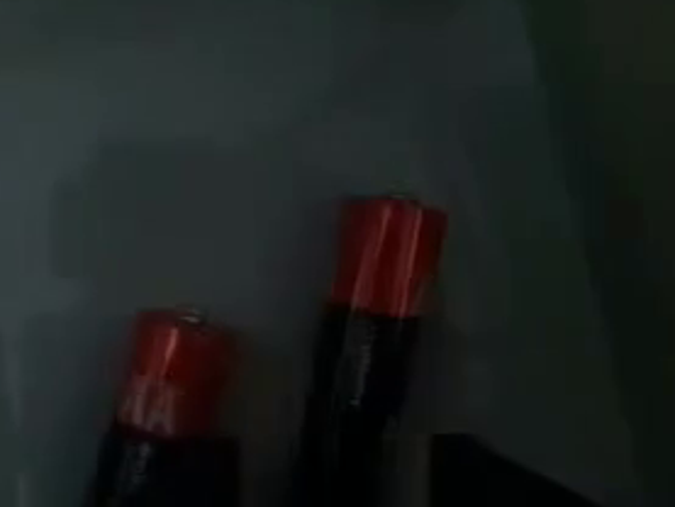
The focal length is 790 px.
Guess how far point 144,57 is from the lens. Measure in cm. 11.3
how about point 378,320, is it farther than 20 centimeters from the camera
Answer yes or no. no
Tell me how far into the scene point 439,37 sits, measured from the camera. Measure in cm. 11.9
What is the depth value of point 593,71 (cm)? 11.1
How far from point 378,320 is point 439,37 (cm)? 4.3
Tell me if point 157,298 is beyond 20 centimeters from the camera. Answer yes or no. no
